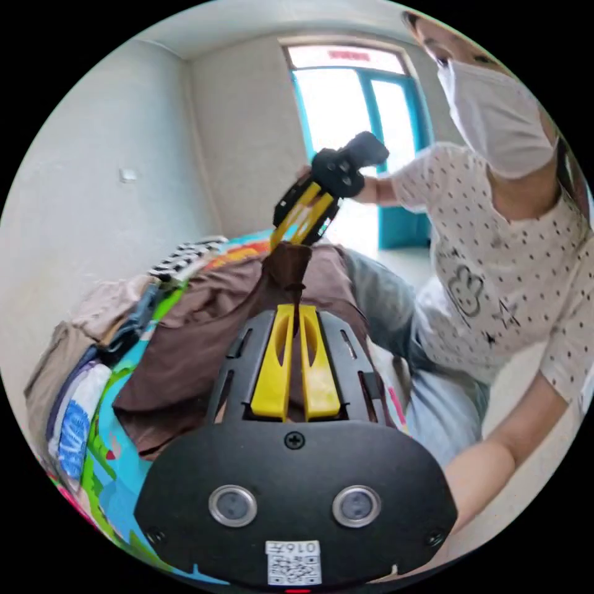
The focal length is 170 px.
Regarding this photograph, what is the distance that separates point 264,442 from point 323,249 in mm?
779

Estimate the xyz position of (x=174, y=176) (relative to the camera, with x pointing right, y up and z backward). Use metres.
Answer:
(-1.268, 1.287, -1.217)

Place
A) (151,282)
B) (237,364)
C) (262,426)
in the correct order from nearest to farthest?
1. (262,426)
2. (237,364)
3. (151,282)

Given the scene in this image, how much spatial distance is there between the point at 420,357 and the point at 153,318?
1.013 meters

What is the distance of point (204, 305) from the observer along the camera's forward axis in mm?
549

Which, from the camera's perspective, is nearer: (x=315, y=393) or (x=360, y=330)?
(x=315, y=393)

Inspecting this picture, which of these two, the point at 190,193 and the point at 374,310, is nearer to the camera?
the point at 374,310

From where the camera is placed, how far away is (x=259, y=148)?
1672mm

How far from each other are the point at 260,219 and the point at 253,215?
0.365ft

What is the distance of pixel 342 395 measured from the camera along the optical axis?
0.211 ft

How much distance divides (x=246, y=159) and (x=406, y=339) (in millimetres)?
2532

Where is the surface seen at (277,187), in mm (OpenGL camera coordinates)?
(-273, 1478, -1959)

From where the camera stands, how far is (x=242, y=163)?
175.5cm

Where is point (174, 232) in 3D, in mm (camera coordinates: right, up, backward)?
(-1158, 650, -1313)

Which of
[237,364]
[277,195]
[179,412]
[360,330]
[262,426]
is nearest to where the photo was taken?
[262,426]

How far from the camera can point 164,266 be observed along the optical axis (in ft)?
2.790

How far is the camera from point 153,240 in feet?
3.447

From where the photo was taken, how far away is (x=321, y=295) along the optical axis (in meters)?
0.498

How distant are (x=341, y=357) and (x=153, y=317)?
0.851 m

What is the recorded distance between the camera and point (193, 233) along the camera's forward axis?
161.8 cm

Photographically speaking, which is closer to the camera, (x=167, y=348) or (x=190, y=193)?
(x=167, y=348)

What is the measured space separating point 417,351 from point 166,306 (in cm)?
99.6

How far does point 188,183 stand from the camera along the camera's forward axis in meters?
1.474
